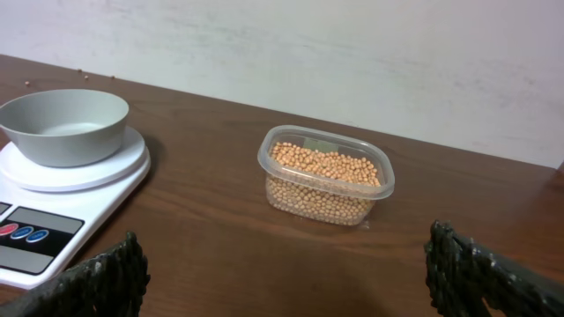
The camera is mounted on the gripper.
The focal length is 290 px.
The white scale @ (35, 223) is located 27.5 cm from the end effector's fingertips.
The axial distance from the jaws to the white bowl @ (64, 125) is 26.2 cm.
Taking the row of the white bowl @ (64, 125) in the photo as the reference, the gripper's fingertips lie below it.
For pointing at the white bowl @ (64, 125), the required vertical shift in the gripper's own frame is down.
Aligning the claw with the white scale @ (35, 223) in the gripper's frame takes 22.2 cm to the left and 9.0 cm down.
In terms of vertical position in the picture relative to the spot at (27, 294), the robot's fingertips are further up.
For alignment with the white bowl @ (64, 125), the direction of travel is left.
